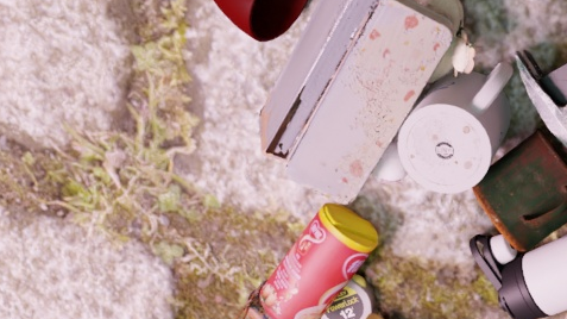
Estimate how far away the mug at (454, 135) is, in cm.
97.7
